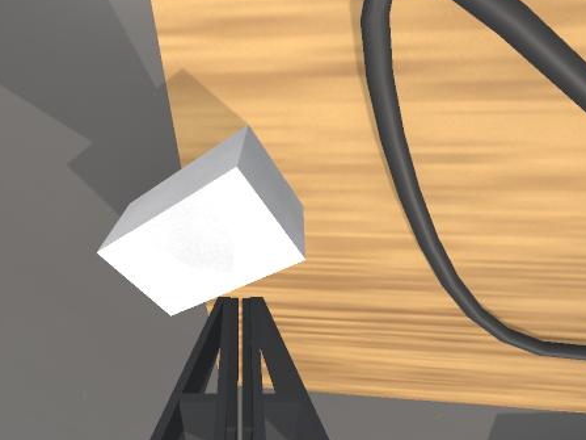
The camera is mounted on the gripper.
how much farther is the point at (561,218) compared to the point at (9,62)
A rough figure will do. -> 3 cm
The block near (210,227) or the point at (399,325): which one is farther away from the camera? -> the point at (399,325)
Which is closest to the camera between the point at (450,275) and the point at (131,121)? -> the point at (131,121)
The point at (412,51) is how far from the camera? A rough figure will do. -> 9 cm
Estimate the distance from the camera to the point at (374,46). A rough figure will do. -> 8 cm
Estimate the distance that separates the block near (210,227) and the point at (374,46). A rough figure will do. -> 6 cm
